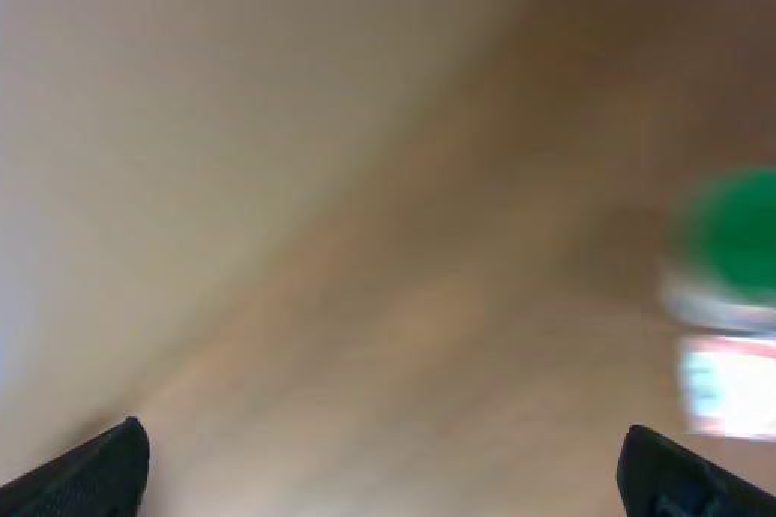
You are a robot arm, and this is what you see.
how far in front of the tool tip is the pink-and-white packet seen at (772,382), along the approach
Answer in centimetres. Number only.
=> 15.3
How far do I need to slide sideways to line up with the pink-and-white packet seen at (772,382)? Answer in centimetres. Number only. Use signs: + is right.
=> 22.0
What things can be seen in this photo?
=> A blurry brown surface, a pale area beside it, a round green-topped object, a pink-and-white item and two dark gripper tips are in view.
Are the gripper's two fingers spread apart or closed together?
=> The gripper's fingers are spread apart.
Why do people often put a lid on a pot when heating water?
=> A lid traps heat so the water boils faster.
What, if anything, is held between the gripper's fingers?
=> Nothing is held between the gripper's fingers.
